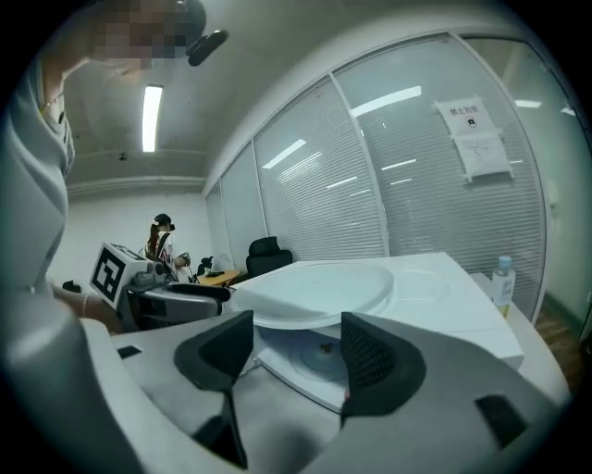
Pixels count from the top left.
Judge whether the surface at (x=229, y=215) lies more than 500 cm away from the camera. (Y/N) N.
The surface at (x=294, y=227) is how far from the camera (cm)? Around 118.9 cm.
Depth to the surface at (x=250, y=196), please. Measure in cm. Around 155.2 cm.
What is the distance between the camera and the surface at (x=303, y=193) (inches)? Around 42.1 in.
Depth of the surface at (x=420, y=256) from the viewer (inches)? Around 10.1 in.
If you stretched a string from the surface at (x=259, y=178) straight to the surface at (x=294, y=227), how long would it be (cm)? Around 71.1 cm.
